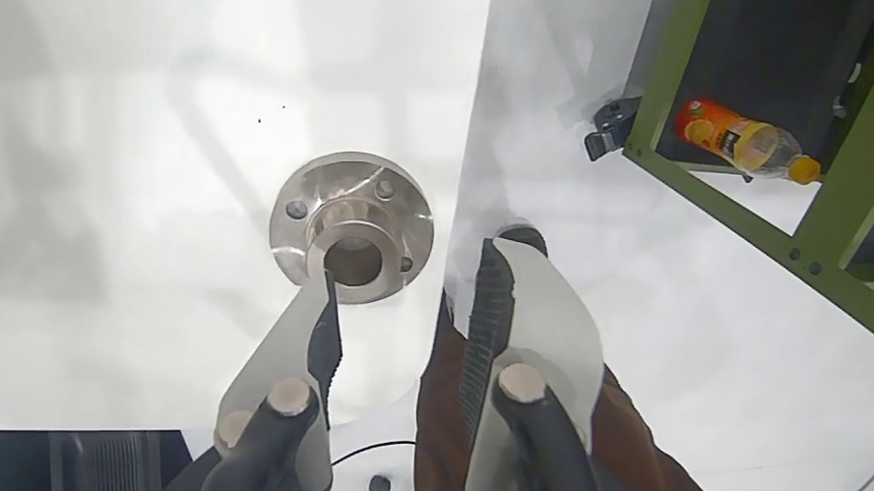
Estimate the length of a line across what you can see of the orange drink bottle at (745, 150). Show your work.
Real span ≈ 6.5 cm
Opposite edges: (738, 170), (758, 121)
Span in pixels = √((758 - 738)² + (170 - 121)²) = 53 px
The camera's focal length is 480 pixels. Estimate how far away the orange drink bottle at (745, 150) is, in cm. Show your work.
Depth = focal length · real span / span in pixels = 480 · 6.5 / 53 = 58.9 cm
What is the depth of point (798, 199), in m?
0.910
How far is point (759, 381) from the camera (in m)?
1.212
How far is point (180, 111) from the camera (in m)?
0.138
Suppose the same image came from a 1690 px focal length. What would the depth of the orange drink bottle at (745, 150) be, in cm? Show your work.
Depth = focal length · real span / span in pixels = 1690 · 6.5 / 53 = 207.3 cm
